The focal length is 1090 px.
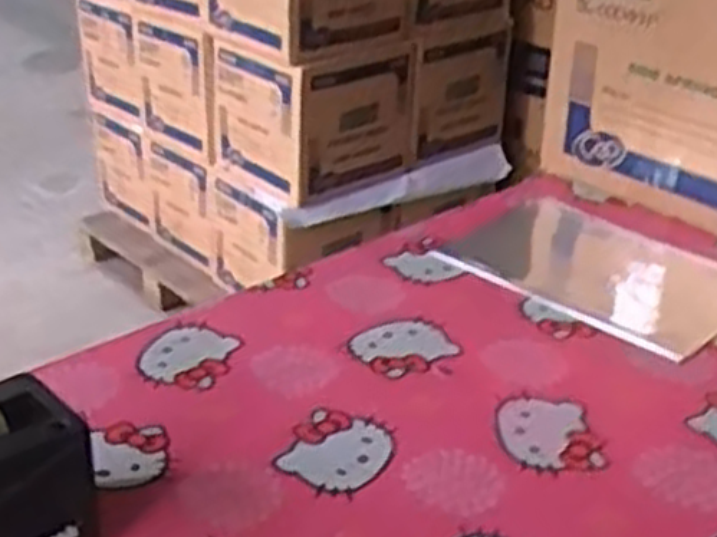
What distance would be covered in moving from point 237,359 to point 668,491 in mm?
334

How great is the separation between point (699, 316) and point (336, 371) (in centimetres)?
43.7

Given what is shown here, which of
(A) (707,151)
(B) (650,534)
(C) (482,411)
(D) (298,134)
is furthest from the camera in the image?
(D) (298,134)

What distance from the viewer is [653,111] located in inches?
43.11

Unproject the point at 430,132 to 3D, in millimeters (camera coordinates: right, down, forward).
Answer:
(172, -325, 2599)

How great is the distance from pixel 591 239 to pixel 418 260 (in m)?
0.284

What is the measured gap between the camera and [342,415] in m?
0.779

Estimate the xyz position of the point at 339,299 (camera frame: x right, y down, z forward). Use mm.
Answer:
(-17, 27, 958)

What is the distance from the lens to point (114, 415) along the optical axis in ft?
2.538

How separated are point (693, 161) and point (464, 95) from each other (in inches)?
63.21

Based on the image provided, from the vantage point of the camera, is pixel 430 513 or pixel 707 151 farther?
pixel 707 151

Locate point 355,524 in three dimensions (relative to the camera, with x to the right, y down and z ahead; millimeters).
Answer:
(-2, 159, 678)

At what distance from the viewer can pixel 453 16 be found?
2.539 meters

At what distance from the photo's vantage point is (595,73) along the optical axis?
1.125 metres

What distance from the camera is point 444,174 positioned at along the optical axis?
259.7 centimetres

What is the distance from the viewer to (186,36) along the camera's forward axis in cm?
252.8

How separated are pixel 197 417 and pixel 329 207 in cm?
162.4

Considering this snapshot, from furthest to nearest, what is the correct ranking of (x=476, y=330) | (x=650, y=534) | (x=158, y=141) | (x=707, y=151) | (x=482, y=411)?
(x=158, y=141) > (x=707, y=151) > (x=476, y=330) > (x=482, y=411) > (x=650, y=534)

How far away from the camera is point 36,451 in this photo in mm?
589

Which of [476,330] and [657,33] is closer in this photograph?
[476,330]

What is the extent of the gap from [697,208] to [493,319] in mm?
297

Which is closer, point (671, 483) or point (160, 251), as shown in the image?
point (671, 483)

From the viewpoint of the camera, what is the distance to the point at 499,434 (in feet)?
2.509
